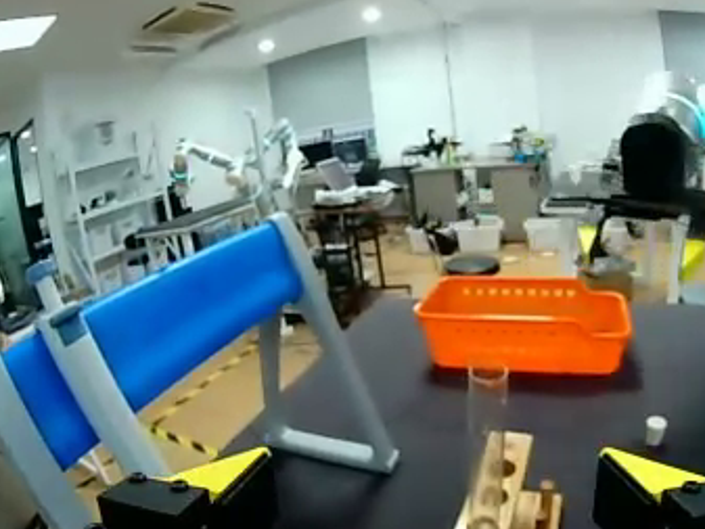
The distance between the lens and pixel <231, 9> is 3.7 m.
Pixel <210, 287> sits 0.3 m from the camera.
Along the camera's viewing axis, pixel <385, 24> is 4.8 m out.
